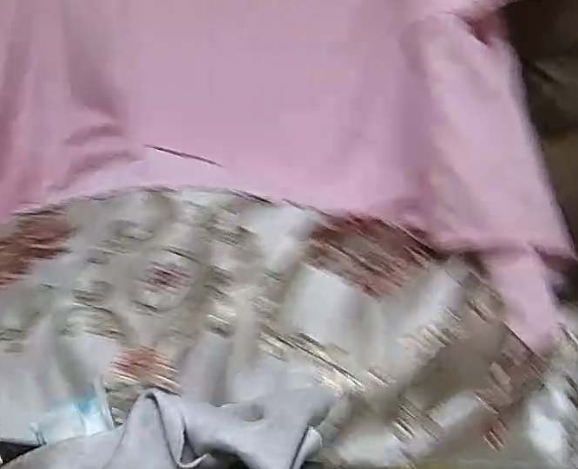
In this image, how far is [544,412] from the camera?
1.615ft

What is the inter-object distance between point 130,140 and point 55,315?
423 millimetres

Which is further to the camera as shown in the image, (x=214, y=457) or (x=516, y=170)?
(x=516, y=170)

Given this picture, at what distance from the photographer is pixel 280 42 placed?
92.4 cm

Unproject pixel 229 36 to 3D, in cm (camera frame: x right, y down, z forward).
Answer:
(-8.6, -29.6, 92.7)

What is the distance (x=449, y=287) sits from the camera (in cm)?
54.4

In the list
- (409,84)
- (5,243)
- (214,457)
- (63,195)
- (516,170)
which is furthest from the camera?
(409,84)

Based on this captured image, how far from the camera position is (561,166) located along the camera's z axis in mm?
585

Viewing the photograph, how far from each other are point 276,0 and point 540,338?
2.085ft

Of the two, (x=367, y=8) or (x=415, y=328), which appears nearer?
(x=415, y=328)

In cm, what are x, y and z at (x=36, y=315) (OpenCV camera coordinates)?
(-22.4, 6.8, 54.0)

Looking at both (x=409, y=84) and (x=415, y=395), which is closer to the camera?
(x=415, y=395)

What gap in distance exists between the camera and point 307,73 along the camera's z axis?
923mm

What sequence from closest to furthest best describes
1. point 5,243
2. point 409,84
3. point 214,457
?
point 214,457, point 5,243, point 409,84

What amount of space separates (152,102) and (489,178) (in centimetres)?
52.3

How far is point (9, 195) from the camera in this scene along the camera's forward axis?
95.4 cm

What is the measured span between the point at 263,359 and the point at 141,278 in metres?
0.152

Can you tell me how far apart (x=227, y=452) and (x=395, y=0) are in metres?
0.873

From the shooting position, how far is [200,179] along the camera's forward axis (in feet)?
2.331

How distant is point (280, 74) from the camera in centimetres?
92.4

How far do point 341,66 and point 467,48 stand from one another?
1.072 feet

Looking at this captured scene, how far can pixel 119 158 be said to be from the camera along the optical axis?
2.519 feet

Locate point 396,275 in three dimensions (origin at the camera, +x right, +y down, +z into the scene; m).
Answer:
(0.093, 0.034, 0.552)
